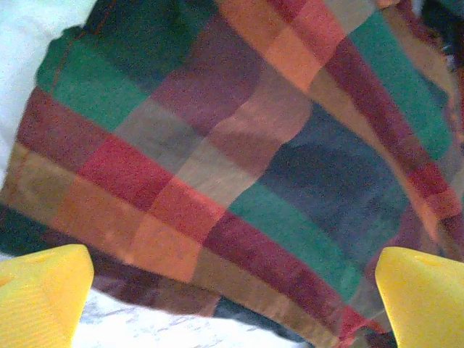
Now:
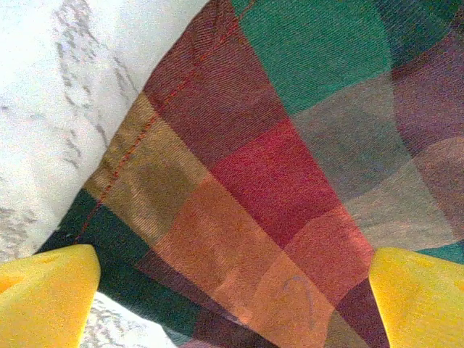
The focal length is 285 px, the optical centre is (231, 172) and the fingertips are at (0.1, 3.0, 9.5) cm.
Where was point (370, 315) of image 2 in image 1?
[233, 246]
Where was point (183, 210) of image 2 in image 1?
[64, 200]
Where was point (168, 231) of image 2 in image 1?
[59, 214]
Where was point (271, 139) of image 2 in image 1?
[108, 147]
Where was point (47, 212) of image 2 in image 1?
out of view
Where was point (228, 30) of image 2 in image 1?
[49, 101]
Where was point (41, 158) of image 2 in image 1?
out of view
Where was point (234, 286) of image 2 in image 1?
[114, 240]
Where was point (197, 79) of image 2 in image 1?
[44, 128]
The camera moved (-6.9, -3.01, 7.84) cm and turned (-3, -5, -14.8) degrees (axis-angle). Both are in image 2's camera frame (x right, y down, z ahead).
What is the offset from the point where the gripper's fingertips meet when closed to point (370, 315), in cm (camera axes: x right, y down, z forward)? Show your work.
Match in image 1: (233, 246)
Lens distortion: small
With the camera's turn undone = (233, 246) rotated by (3, 5, 14.8) degrees = (241, 232)
Shift in x = 241 − 370 = -129 px
Pixels from centre = 241 − 231 = 10 px
Depth = (focal length × move right − pixels from centre × move ahead) ÷ shift = (285 × (-6.9) − 10 × 7.84) ÷ (-129) = (-1966.5 − 78.4) ÷ (-129) = -2044.9 ÷ (-129) = 15.9 cm
Right of the camera ≈ 7.9 cm
Down from the camera ≈ 8.1 cm
Offset = (right, down, depth) − fingertips = (7.9, 8.1, 15.9) − (0.1, 3.0, 9.5) = (7.8, 5.1, 6.4) cm
Between the fingers? no
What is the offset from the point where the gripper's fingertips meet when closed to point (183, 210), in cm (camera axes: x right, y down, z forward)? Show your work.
Match in image 1: (64, 200)
Lens distortion: small
With the camera's turn undone = (64, 200) rotated by (3, 5, 14.8) degrees = (96, 146)
Shift in x = 96 − 183 = -87 px
Pixels from centre = 96 − 231 = -135 px
Depth = (focal length × move right − pixels from centre × move ahead) ÷ shift = (285 × (-6.9) − (-135) × 7.84) ÷ (-87) = (-1966.5 − (-1058.4)) ÷ (-87) = -908.1 ÷ (-87) = 10.4 cm
Right of the camera = (x − centre x) × depth ÷ focal length = (183 − 231) × 10.4 ÷ 285 = -1.8 cm
Down from the camera = (y − centre y) × depth ÷ focal length = (210 − 172) × 10.4 ÷ 285 = 1.4 cm
Offset = (right, down, depth) − fingertips = (-1.8, 1.4, 10.4) − (0.1, 3.0, 9.5) = (-1.9, -1.6, 0.9) cm
Between the fingers? no
